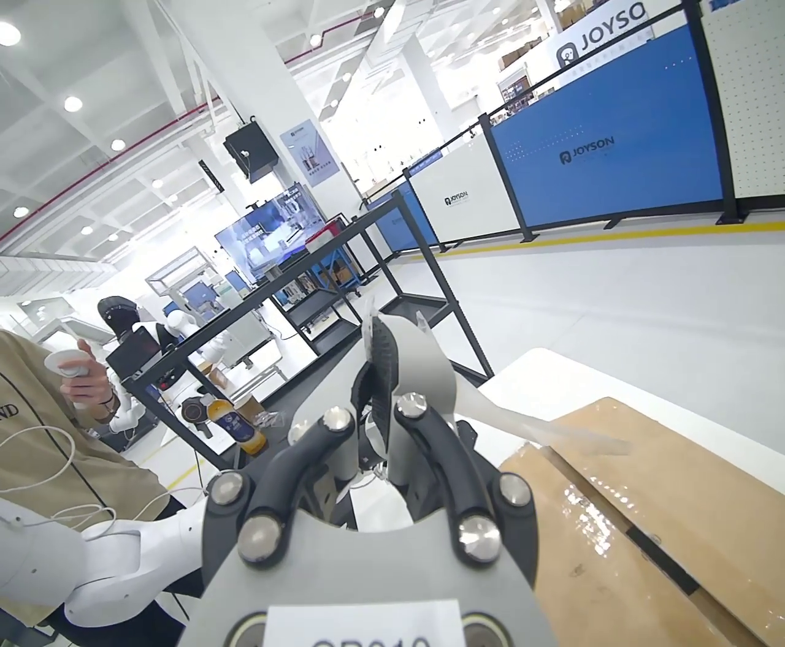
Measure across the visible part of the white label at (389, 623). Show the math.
Actual size ≈ 3.5 cm
Edge pixels: (267, 623), (462, 623)
Apparent size = 462 - 267 = 195 px
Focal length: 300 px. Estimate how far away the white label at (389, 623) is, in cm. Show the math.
Distance from the camera = focal length · actual size / apparent size = 300 · 3.5 / 195 = 5.4 cm
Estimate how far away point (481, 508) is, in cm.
6.4
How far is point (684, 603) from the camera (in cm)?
19.2
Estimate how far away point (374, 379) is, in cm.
11.8
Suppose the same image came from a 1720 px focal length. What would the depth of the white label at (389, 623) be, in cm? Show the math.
Distance from the camera = focal length · actual size / apparent size = 1720 · 3.5 / 195 = 30.9 cm
